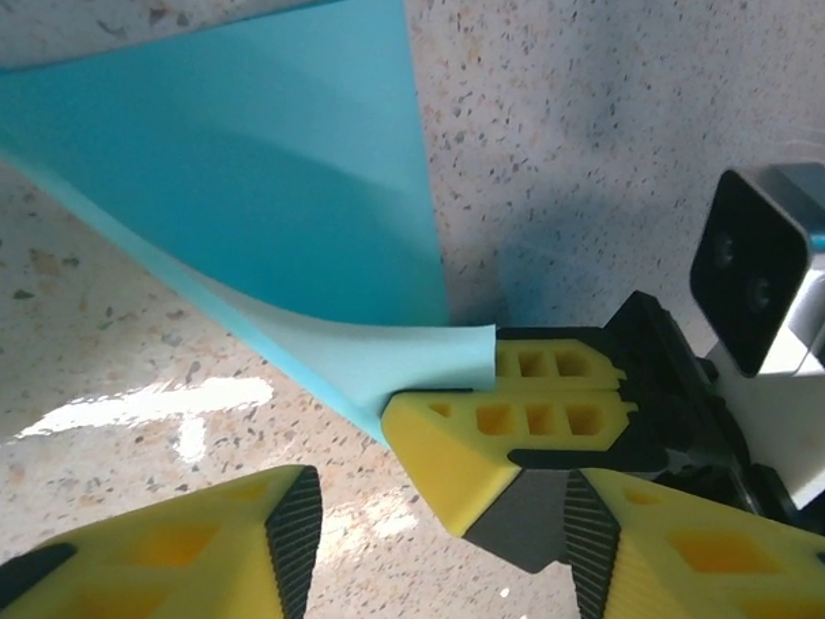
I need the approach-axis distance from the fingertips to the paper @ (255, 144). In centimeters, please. 4.0 cm from the fingertips.
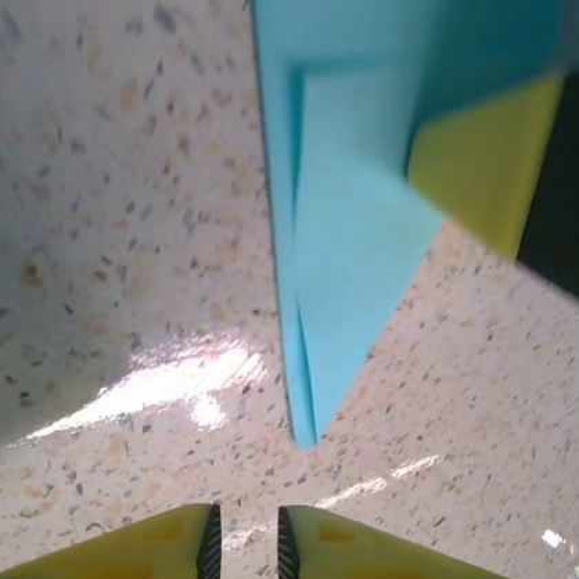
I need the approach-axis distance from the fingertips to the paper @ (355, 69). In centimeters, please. 6.6 cm from the fingertips.
